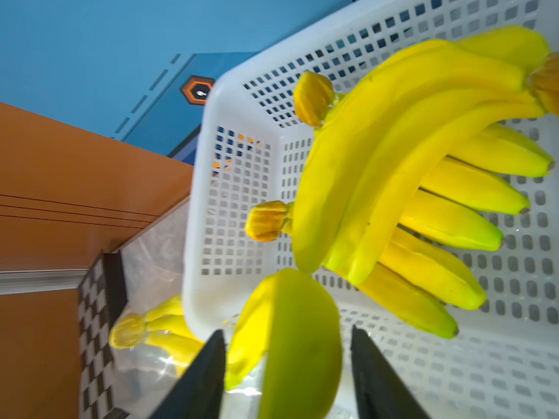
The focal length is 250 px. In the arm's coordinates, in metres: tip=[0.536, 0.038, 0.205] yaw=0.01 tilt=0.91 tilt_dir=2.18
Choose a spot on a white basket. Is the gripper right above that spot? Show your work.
White basket: pixel (241, 197)
Where the gripper would land: (391, 305)
Gap right in the image ≈ -0.170 m
Gap up in the image ≈ 0.107 m
Image right, in the arm's axes = (cos(yaw), sin(yaw)) = (cos(0.01), sin(0.01)) = (1.000, 0.010)
Image up, in the arm's axes = (-sin(yaw), cos(yaw)) = (-0.010, 1.000)
Move = gap right × image right + gap up × image up = -0.170 × (1.000, 0.010) + 0.107 × (-0.010, 1.000) = (-0.171, 0.105) m
Target = tip + move = (0.536, 0.038) + (-0.171, 0.105) = (0.365, 0.143) m
Distance to move = √((-0.171)² + 0.105²) = 0.201 m
Lined up (within 0.02 m)? 0.201 ≥ 0.02, so no
